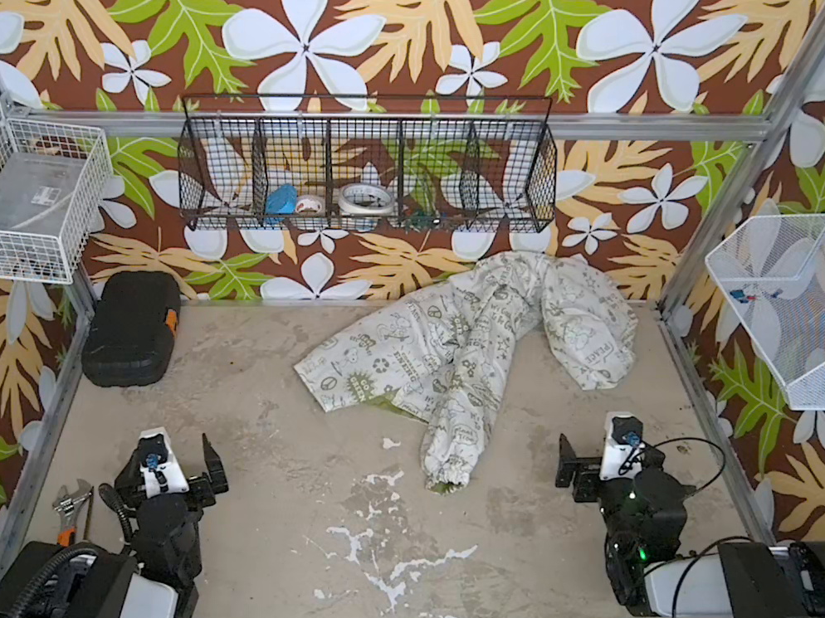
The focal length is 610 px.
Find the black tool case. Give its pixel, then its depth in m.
(134, 321), 1.124 m
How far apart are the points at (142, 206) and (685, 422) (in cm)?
103.3
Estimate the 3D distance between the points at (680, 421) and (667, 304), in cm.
29.9
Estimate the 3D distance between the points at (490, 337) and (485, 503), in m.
0.30
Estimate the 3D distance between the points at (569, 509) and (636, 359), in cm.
32.5
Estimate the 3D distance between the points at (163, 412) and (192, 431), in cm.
6.6
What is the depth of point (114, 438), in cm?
103.1
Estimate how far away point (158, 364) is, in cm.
107.7
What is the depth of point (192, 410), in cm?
107.2
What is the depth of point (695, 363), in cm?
120.2
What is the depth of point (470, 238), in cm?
116.1
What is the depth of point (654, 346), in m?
1.18
